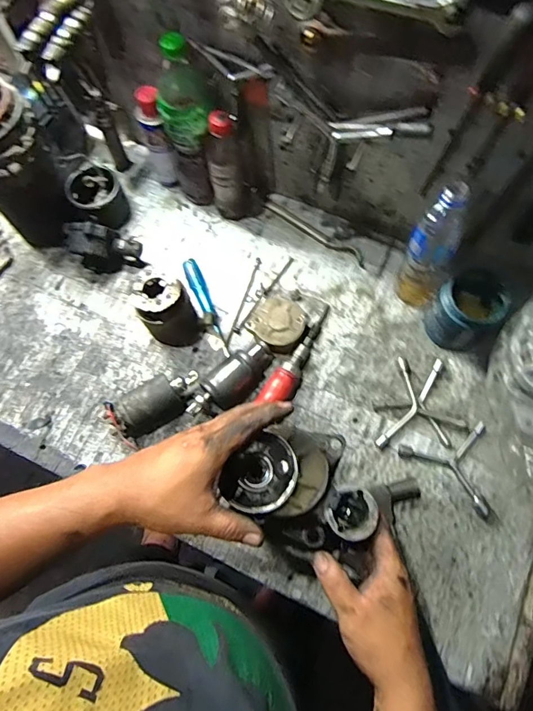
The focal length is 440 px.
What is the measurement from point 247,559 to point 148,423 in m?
0.233

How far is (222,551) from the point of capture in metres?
0.600

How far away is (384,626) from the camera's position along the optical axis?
0.392m

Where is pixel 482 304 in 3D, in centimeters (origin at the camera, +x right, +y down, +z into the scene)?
(33.7, -7.9, 69.1)

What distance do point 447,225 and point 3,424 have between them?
69.4 cm

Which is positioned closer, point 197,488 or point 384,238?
point 197,488

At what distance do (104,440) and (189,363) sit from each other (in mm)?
169

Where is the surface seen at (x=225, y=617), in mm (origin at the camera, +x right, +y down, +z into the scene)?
(-36, 224, 380)

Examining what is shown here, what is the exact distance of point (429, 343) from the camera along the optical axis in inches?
27.62

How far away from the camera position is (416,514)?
0.612 metres

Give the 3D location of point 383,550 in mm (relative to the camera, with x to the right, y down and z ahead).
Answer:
(114, 190, 432)

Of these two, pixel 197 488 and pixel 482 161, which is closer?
pixel 197 488

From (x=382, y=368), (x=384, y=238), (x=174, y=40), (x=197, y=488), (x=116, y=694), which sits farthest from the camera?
(x=384, y=238)

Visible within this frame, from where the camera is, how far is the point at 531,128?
480mm

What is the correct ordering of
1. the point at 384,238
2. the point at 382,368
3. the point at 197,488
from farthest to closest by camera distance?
the point at 384,238 > the point at 382,368 > the point at 197,488

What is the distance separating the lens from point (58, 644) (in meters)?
0.276

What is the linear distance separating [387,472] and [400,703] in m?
0.295

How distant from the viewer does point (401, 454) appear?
63.4cm

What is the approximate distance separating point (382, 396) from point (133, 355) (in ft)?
1.283

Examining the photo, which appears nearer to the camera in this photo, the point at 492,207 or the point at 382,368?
the point at 492,207

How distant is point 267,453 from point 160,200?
56.0 centimetres

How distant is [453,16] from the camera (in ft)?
1.331

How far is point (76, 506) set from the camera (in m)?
0.376
